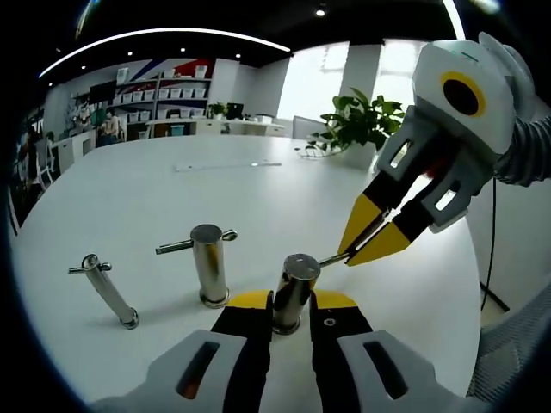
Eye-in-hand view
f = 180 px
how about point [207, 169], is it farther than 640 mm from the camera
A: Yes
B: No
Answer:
B: No
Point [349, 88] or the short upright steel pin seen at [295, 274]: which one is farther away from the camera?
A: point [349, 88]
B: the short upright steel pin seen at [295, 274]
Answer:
A: point [349, 88]
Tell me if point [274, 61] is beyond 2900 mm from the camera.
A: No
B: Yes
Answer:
B: Yes
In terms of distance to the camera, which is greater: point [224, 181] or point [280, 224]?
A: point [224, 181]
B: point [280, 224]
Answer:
A: point [224, 181]
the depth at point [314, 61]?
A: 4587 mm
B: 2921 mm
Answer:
B: 2921 mm
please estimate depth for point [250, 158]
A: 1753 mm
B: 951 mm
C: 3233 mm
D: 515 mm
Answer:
D: 515 mm
